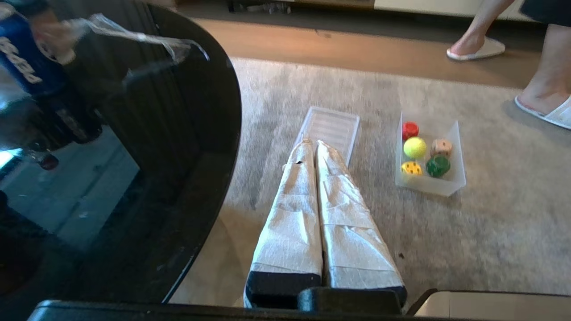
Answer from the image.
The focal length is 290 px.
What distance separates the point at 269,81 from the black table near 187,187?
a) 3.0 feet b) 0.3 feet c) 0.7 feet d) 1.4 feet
a)
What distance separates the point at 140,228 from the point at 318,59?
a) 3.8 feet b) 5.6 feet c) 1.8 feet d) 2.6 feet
a)
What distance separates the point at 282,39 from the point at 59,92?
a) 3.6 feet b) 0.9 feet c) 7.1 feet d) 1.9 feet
a)
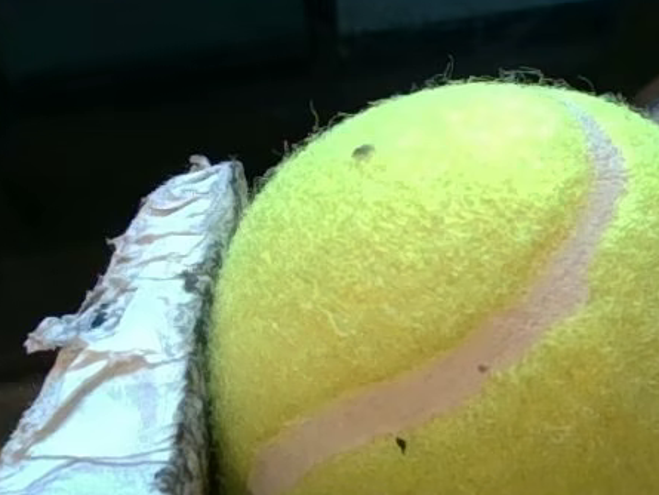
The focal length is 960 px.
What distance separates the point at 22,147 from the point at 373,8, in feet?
0.4 feet
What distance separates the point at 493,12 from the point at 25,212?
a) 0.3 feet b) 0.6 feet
b)
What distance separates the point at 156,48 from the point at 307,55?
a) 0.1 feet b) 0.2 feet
b)
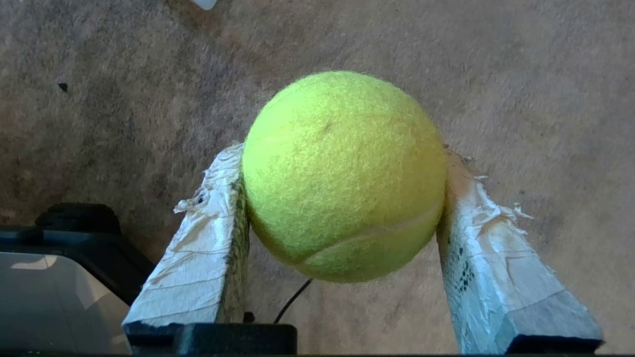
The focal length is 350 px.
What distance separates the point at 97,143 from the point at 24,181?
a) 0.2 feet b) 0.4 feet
b)
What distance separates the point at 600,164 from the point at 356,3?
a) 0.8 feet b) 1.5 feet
b)
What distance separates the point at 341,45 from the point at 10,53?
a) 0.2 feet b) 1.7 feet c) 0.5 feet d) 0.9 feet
b)
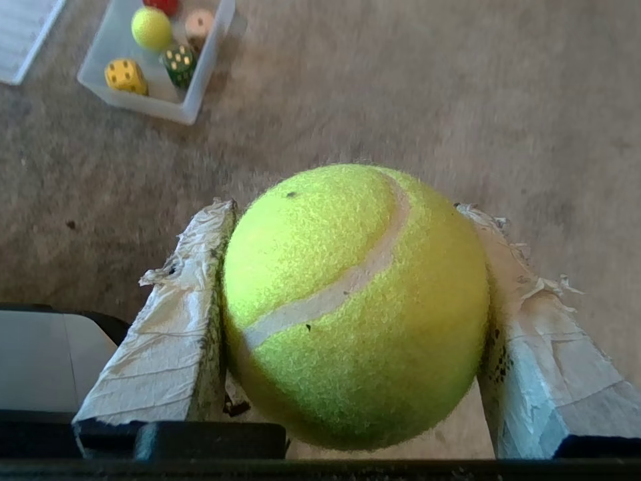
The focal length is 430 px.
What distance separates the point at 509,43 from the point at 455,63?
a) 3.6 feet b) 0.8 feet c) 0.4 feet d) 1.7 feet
c)
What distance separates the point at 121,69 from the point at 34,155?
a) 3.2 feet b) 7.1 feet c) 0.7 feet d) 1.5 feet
c)
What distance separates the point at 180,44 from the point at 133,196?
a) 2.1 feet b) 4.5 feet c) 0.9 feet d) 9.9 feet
c)
